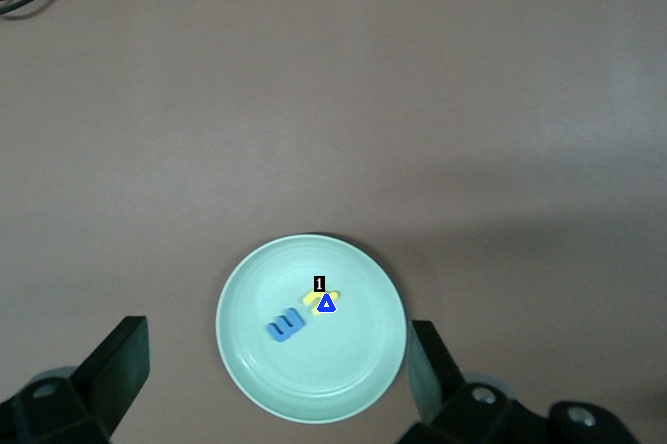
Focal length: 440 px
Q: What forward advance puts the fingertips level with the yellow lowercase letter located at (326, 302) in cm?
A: 30.2
